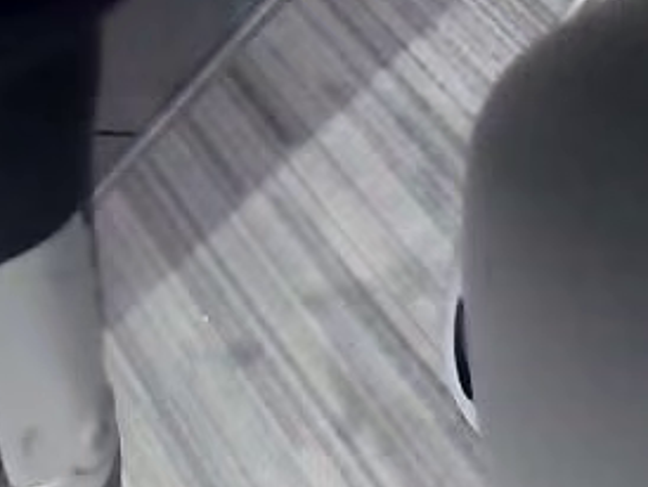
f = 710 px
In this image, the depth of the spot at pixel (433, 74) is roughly 66 centimetres.
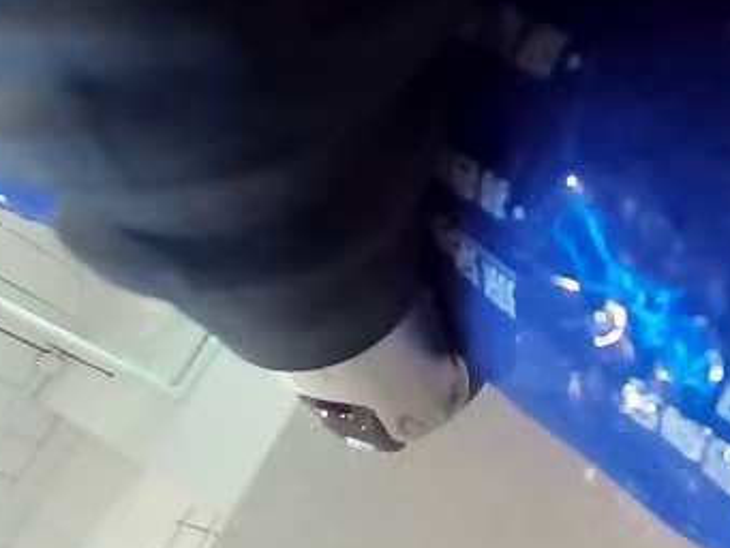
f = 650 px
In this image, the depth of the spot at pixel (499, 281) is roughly 8 centimetres.
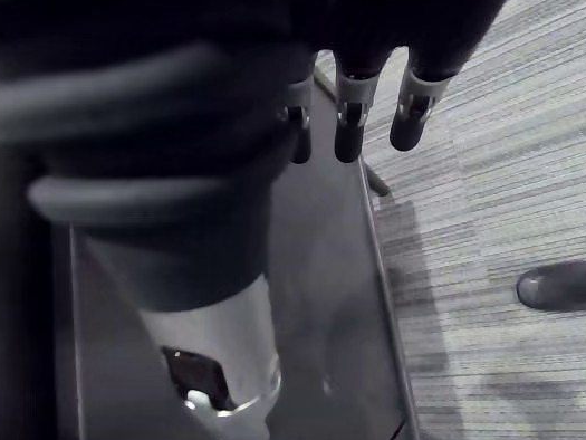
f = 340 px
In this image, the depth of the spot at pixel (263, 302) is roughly 7 centimetres.
